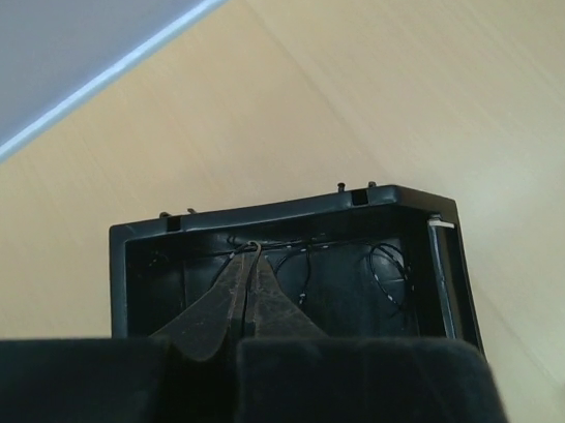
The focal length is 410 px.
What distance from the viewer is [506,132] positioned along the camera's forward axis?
0.853 feet

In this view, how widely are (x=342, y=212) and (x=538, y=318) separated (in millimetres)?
143

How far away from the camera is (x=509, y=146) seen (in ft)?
0.847

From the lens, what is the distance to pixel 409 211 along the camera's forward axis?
199mm

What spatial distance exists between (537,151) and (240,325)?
24.7cm

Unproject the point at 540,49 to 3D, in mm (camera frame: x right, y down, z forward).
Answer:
(167, -105, 268)

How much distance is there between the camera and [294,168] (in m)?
0.273

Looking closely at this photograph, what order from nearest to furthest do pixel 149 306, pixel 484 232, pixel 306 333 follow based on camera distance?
pixel 306 333 < pixel 149 306 < pixel 484 232

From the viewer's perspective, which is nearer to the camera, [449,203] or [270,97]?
[449,203]

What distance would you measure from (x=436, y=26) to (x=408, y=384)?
0.988 ft

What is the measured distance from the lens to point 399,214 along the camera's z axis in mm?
202

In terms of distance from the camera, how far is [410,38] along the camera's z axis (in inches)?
11.08

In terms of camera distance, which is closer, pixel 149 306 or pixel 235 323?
pixel 235 323

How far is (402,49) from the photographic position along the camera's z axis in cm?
28.1

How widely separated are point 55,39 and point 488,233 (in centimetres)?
30.3

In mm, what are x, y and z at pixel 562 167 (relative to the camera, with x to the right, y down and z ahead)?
(171, -27, 252)

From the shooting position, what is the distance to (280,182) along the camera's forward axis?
0.272 m

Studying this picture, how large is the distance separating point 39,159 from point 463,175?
0.301m

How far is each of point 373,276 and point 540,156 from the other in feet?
0.419

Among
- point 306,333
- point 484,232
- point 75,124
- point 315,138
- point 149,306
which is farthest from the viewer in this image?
point 75,124

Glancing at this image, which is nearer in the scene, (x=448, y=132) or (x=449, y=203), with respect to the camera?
(x=449, y=203)

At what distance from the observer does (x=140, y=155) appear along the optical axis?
0.290m

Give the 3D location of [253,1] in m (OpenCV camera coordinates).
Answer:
(-0.022, -0.157, 0.304)
